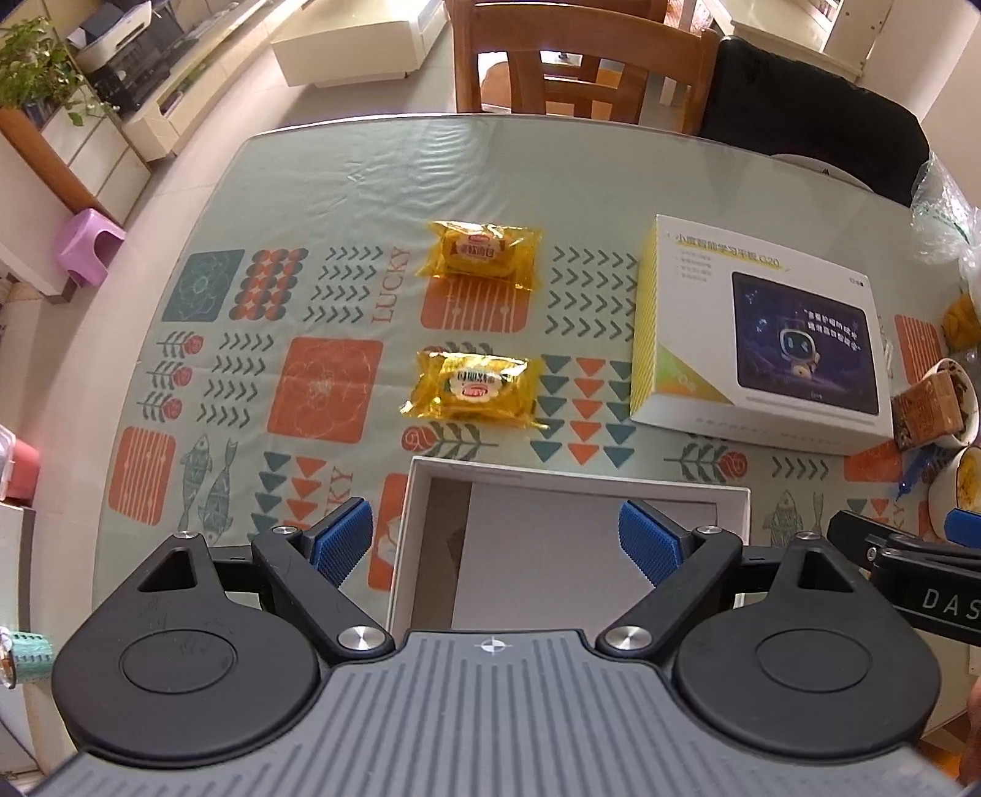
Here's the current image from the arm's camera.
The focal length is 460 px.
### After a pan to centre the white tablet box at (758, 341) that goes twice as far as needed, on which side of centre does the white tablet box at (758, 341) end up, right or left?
left

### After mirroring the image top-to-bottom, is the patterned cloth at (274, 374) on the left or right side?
left

